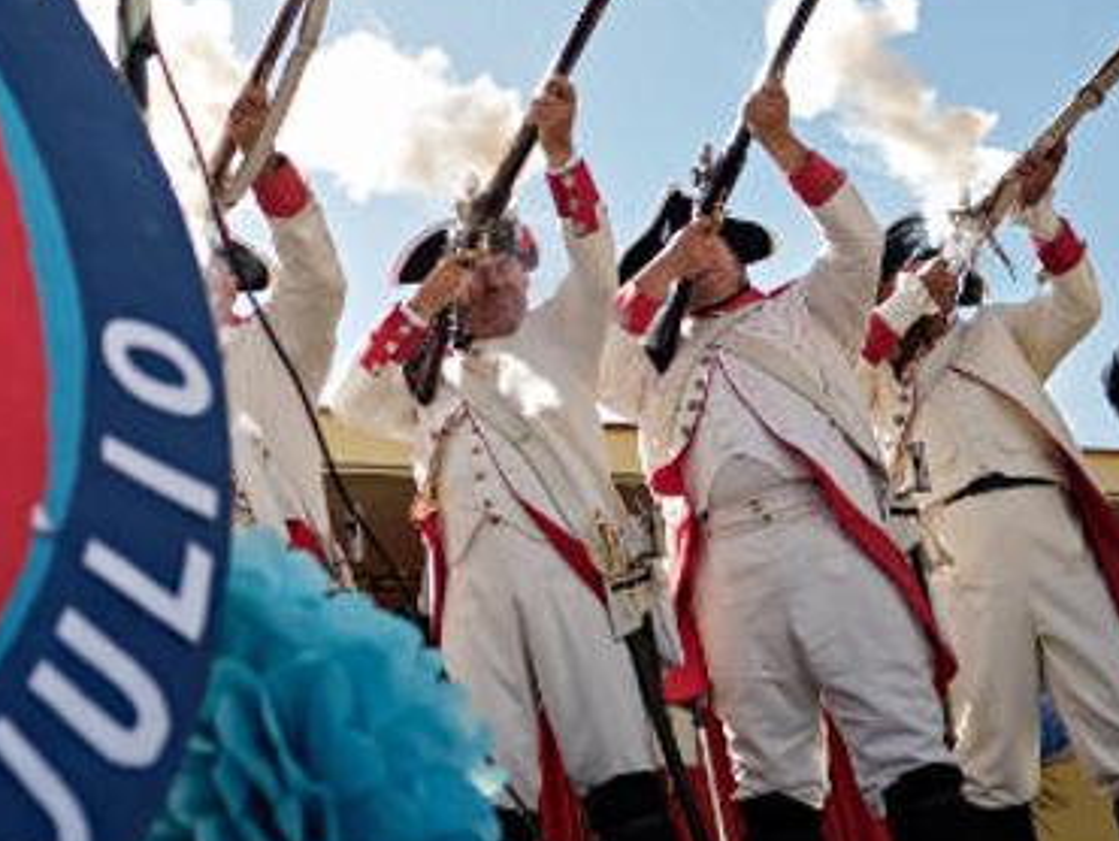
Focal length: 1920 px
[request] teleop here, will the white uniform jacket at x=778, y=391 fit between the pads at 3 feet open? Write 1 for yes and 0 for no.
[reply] 1
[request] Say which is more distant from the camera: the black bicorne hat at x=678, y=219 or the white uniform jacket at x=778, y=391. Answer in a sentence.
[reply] From the camera's viewpoint, the farther of the black bicorne hat at x=678, y=219 and the white uniform jacket at x=778, y=391 is the black bicorne hat.
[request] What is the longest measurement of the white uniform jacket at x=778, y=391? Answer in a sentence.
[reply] The actual length of the white uniform jacket at x=778, y=391 is close to 3.0 feet.
